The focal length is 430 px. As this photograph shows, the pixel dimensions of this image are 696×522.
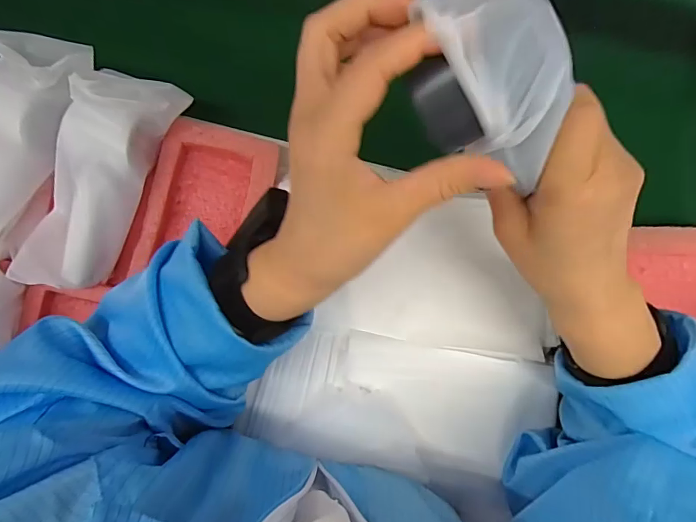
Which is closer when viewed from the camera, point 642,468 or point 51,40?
point 642,468

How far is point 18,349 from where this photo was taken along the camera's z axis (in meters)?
0.249

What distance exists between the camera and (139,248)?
36.1cm

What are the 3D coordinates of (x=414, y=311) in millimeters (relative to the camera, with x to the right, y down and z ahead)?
(54, 42, 364)

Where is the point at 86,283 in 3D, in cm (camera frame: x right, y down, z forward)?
(-21.9, 1.9, 34.4)

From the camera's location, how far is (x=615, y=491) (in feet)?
0.817

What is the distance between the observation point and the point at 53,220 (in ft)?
1.081

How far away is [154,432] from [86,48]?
30.2cm

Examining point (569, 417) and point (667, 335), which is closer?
point (667, 335)

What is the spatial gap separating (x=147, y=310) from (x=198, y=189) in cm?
15.0

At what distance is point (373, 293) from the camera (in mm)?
364

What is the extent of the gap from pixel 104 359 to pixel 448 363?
0.860 ft

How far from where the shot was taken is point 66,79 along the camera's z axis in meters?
0.314

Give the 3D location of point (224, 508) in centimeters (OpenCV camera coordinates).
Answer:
(-7.1, 14.1, 24.0)

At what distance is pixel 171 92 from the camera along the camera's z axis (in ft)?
1.104

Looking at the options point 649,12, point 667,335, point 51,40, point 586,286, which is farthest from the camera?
point 649,12

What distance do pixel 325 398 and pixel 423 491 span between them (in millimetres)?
98

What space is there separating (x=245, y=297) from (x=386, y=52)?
0.149 metres

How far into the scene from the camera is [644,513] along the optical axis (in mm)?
236

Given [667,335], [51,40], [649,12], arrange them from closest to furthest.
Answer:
[667,335], [51,40], [649,12]

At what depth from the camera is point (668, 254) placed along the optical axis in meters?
0.399

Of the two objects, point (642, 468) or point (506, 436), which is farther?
point (506, 436)

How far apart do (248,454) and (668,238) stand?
0.393m
